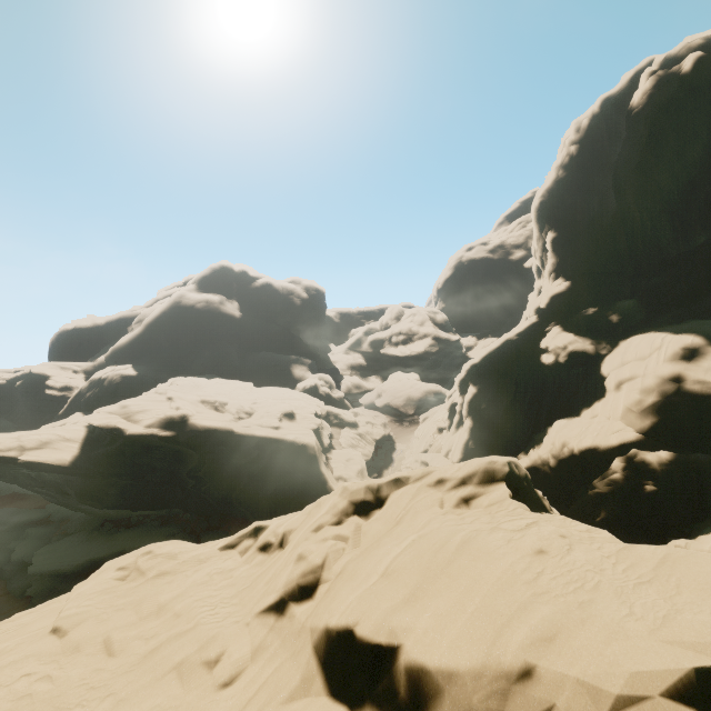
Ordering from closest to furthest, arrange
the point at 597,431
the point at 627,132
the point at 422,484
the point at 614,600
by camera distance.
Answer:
1. the point at 614,600
2. the point at 422,484
3. the point at 597,431
4. the point at 627,132

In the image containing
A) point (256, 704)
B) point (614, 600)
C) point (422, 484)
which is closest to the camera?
point (614, 600)

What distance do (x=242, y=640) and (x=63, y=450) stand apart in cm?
3373

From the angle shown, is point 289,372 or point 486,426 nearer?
point 486,426

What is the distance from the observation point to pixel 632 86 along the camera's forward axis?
3197 cm

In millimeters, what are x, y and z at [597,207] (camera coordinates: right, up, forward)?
(23938, 14693, 35219)

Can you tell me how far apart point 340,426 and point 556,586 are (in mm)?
49830

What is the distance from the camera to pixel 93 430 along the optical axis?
36688 mm

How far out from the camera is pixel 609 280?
1373 inches

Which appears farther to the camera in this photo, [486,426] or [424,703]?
[486,426]

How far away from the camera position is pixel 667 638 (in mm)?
5113

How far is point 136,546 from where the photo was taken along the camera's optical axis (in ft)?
118

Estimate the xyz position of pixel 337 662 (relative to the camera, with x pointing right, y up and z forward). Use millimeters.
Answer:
(-406, -6811, 7883)

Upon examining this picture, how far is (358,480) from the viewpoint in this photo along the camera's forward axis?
136ft

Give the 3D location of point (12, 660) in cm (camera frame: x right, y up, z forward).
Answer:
(-928, -826, 962)

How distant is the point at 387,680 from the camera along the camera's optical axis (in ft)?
22.2

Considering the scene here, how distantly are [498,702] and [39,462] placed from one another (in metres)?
40.0

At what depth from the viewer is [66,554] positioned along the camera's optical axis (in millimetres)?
34875

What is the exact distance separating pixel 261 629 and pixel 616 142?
45792 mm

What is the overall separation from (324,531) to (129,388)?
59474mm

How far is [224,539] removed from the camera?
14.4 metres

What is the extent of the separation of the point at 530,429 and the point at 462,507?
26.4 meters

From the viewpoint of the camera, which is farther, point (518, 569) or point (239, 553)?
point (239, 553)
